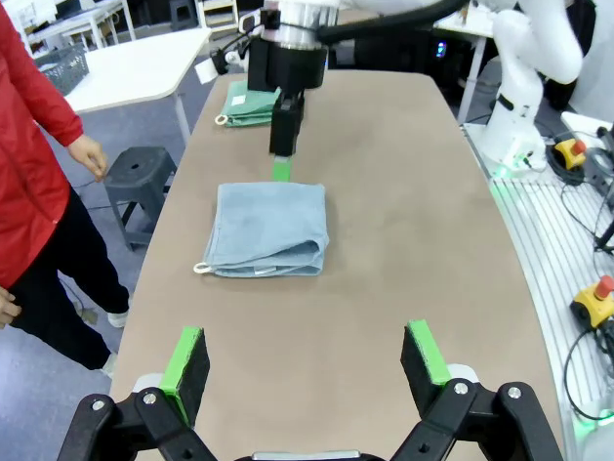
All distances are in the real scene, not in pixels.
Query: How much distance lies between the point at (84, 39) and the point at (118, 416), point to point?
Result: 420.0 cm.
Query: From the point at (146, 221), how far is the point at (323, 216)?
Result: 144.2 cm.
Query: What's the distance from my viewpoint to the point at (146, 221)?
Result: 171.4 cm.
